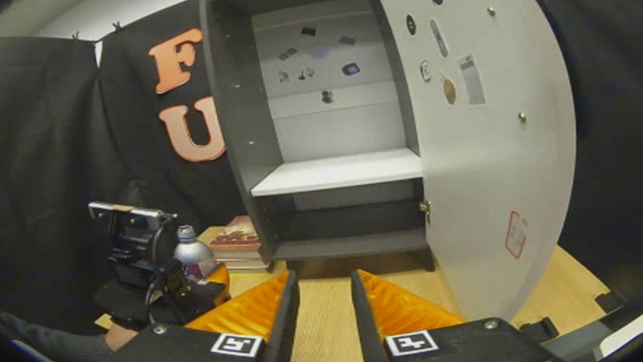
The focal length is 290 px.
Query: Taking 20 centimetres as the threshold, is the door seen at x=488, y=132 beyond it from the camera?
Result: Yep.
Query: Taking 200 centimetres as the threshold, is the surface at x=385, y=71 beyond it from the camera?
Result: Nope.
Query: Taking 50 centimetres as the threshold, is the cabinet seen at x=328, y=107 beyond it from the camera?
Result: Yep.
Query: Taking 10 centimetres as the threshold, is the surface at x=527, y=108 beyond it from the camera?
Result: Yep.
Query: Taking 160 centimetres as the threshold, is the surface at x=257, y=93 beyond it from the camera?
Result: Nope.
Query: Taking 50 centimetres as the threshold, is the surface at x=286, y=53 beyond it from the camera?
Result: Yep.
